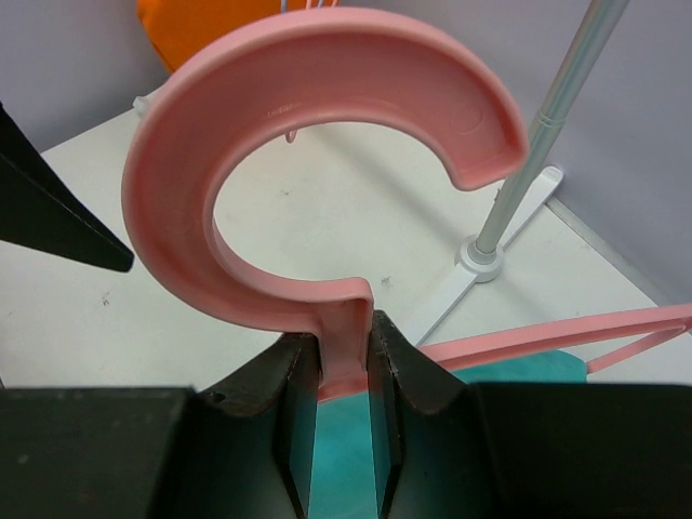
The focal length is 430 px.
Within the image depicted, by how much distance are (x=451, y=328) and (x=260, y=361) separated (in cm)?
46.1

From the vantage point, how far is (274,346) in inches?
4.13

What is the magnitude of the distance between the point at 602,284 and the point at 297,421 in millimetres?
590

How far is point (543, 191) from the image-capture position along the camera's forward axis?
59.0cm

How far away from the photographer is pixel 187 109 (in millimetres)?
68

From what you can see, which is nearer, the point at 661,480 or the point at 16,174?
the point at 661,480

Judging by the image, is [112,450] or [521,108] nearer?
[112,450]

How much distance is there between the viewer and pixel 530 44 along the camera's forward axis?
1.739 ft

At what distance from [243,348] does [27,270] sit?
313 mm

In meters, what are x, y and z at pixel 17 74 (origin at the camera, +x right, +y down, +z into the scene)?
(-0.443, -0.251, 0.575)

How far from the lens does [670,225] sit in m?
0.507

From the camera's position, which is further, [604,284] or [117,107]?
[117,107]

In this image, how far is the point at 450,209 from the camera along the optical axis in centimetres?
60.3

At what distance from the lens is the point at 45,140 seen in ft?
2.175

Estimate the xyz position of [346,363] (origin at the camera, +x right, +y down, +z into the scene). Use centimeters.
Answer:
(0.1, 3.2, 12.9)

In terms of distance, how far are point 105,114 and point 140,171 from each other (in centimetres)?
74.7

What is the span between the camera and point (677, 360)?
1.665 ft

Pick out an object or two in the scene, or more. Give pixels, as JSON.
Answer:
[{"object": "trousers", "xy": [341, 476]}]
